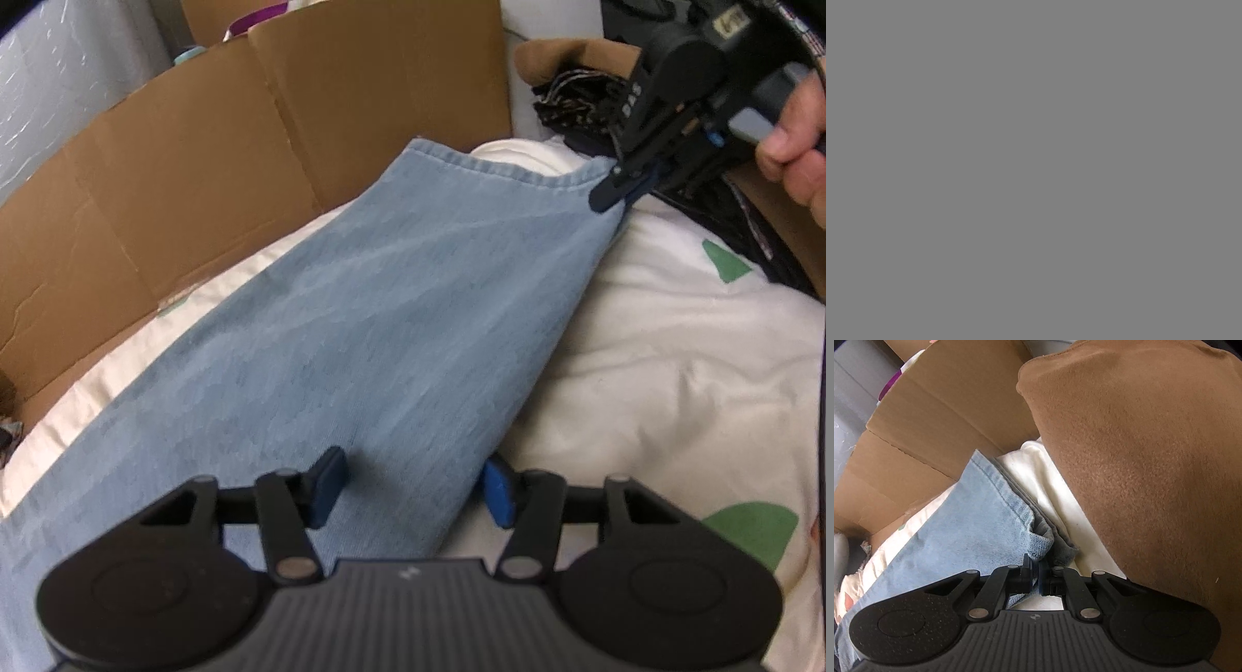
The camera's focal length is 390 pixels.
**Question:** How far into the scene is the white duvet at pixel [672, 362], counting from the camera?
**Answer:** Around 6.0 inches.

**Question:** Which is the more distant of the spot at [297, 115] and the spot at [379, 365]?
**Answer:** The spot at [297, 115].

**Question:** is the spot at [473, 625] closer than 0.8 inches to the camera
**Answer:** No.

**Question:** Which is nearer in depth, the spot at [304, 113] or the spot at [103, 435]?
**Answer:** The spot at [103, 435].

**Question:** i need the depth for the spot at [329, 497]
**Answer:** Around 4.8 inches.

